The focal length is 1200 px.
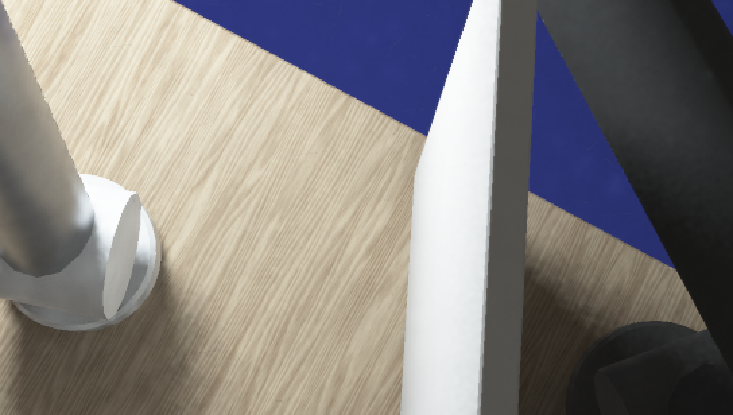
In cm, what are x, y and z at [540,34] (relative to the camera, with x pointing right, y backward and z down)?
(29.4, -201.1, -29.2)

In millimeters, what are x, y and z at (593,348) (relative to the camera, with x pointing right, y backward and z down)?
(185, -968, 115)

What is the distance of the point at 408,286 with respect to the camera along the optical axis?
0.980m

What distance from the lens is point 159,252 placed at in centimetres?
99.2

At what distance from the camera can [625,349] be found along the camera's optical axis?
3.161 feet

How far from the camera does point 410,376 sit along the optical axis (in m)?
0.865

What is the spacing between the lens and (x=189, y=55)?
3.369 feet

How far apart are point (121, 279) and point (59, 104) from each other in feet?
0.626

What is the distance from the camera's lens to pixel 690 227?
1.899ft

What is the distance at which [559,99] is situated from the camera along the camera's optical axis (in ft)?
6.551

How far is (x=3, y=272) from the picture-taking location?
33.75 inches

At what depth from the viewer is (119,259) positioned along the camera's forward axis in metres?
0.887

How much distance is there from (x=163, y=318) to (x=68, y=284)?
151 millimetres

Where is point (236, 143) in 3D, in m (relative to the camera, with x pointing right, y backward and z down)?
(-0.109, -1.017, -0.054)

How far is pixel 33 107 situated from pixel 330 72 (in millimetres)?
1352
